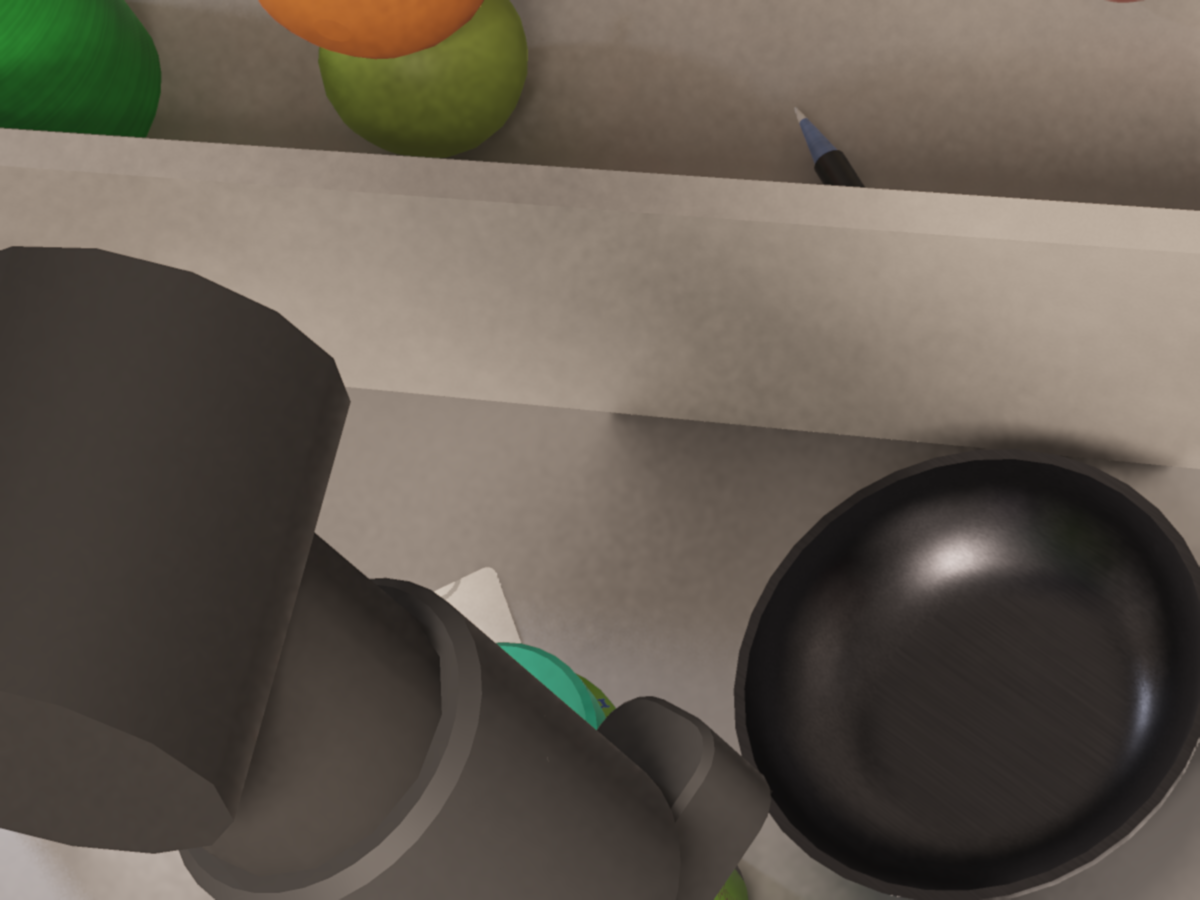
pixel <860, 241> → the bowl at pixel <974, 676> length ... 132 mm
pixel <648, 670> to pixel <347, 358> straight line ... 139 mm
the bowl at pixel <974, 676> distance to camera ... 1074 mm
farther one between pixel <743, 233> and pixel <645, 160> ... pixel <645, 160>
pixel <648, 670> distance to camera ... 1114 mm
